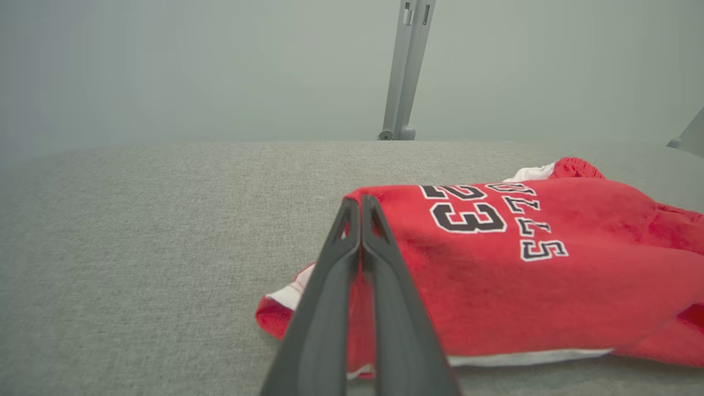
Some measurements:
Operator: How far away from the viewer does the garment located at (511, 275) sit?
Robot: 10.3 cm
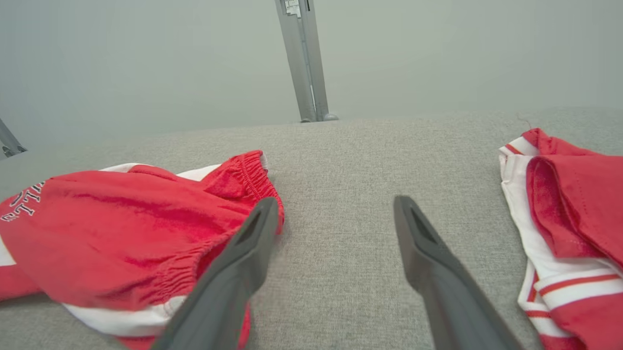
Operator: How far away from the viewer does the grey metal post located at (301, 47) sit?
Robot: 64.2 cm
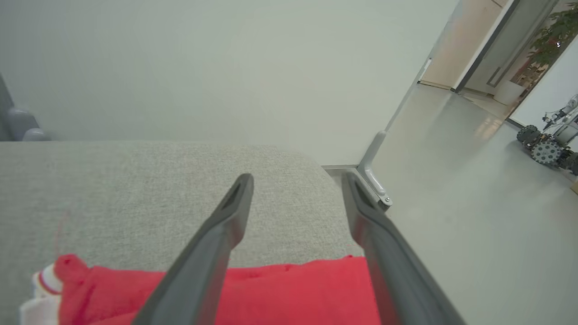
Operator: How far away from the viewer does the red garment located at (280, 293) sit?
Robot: 14.2 cm
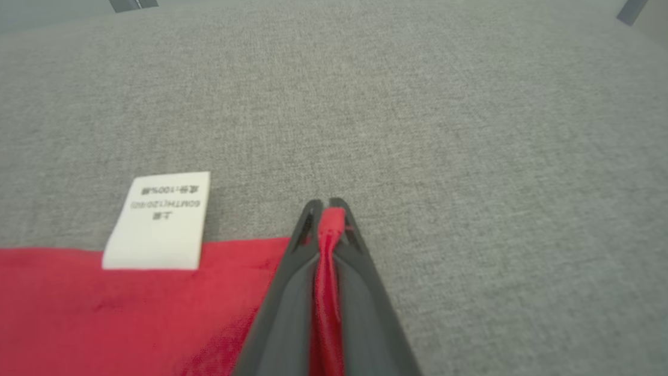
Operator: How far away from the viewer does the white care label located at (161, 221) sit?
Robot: 8.7 cm
